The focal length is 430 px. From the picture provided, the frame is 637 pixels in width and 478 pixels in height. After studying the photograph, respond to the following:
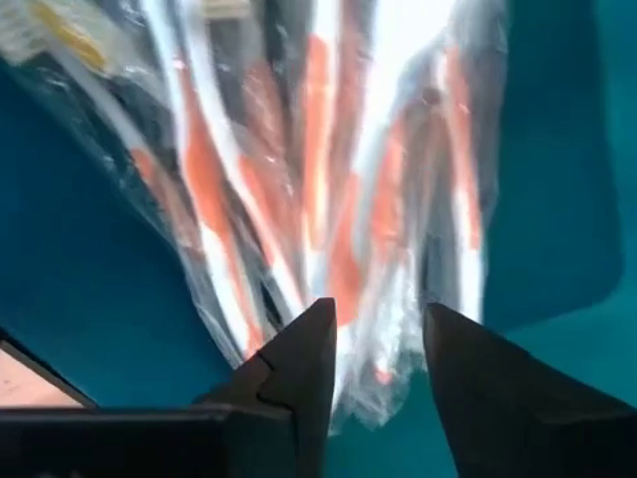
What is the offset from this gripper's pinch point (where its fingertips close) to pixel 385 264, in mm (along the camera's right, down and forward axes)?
(7, -11, 36)

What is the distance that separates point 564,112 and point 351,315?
0.325 ft

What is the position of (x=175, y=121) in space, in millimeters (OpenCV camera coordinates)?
(-43, -36, 134)

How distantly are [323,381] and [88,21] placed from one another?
0.372ft

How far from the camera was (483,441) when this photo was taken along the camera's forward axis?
70 millimetres

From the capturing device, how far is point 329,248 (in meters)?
0.143

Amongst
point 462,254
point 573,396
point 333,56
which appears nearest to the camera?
point 573,396

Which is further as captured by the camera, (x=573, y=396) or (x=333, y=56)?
(x=333, y=56)

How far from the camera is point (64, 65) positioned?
12.6cm

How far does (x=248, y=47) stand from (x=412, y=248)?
0.263 ft

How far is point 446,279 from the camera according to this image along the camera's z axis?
14.8cm

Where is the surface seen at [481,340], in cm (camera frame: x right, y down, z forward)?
(3.1, 1.9, 8.0)

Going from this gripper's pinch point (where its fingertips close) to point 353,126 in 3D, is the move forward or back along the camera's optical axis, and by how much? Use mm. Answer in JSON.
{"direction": "forward", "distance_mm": 20}

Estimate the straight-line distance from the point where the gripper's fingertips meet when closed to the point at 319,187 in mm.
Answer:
49

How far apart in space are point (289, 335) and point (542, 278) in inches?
5.41

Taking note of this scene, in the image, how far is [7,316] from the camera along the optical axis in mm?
127

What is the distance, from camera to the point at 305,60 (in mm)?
124

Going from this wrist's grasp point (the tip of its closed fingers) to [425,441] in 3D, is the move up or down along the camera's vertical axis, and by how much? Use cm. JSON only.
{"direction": "down", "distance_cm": 6.2}

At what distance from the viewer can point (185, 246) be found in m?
0.152

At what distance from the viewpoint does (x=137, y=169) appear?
0.470 ft

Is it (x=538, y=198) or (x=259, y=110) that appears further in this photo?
(x=538, y=198)

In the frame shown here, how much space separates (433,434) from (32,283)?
0.501 ft

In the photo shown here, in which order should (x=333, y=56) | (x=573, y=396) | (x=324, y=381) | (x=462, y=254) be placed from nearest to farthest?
(x=573, y=396) → (x=324, y=381) → (x=333, y=56) → (x=462, y=254)

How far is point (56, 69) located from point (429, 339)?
0.127 m

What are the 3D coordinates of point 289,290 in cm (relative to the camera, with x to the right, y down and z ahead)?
(-1.0, 1.8, 15.0)

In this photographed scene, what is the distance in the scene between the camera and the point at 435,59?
12.1 centimetres
